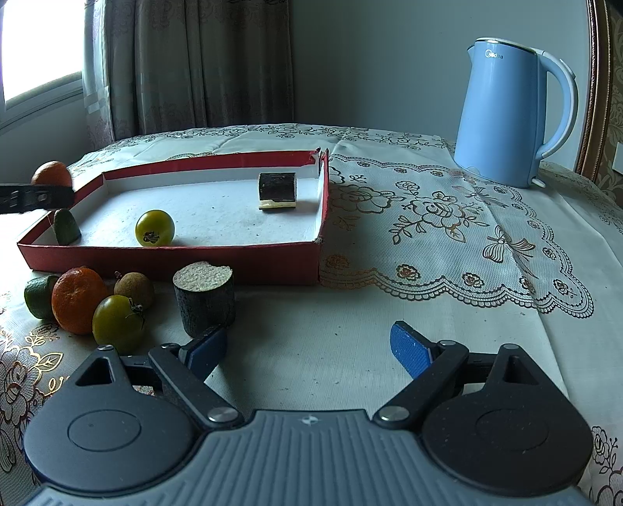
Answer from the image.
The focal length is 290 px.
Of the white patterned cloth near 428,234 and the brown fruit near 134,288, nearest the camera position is the brown fruit.
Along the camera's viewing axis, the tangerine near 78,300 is 5 inches out.
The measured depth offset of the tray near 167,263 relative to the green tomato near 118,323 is 2 inches.
